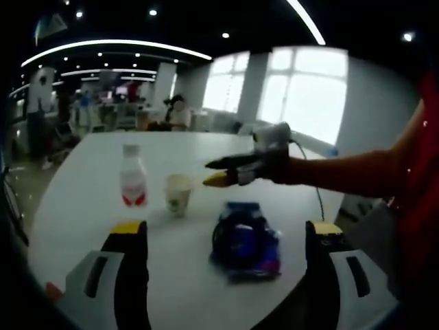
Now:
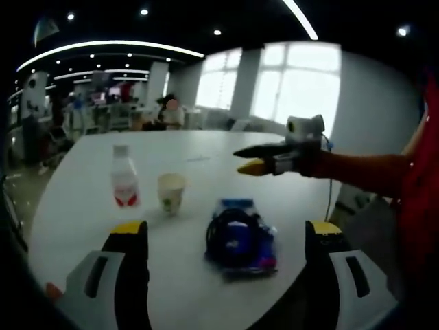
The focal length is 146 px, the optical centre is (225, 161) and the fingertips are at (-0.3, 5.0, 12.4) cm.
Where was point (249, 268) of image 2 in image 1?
[253, 270]
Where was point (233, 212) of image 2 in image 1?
[239, 215]
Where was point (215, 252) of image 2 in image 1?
[220, 254]
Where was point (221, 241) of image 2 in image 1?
[226, 243]
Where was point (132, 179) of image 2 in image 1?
[140, 179]
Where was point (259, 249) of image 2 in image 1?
[264, 252]
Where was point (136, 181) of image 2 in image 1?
[144, 180]
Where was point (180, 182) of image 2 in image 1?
[187, 183]
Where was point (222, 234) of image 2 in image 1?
[228, 236]
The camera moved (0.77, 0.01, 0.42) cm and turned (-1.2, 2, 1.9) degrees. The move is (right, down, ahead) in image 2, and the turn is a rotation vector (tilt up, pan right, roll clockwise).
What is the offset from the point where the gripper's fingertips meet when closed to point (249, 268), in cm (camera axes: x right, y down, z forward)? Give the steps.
Match in image 1: (253, 270)
Lens distortion: too large to triangulate
Depth by eye ≈ 19.5 cm
Right of the camera ≈ 4.0 cm
Down from the camera ≈ 18.0 cm
Offset = (right, down, depth) - fingertips = (4.0, 18.0, 19.5) - (-0.3, 5.0, 12.4) = (4.3, 13.0, 7.1) cm
Between the fingers? no
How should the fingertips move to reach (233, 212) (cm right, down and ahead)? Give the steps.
Match in image 1: (239, 215)
Lens distortion: small
Without the rotation = (239, 215) rotated by (1.2, -2, -1.9) degrees = (235, 211)
Parallax in x = 235 - 233 = 2 px, too small to triangulate
Depth by eye ≈ 26.7 cm
Right of the camera ≈ 1.6 cm
Down from the camera ≈ 9.6 cm
Offset = (right, down, depth) - fingertips = (1.6, 9.6, 26.7) - (-0.3, 5.0, 12.4) = (1.9, 4.6, 14.3) cm
Between the fingers? no
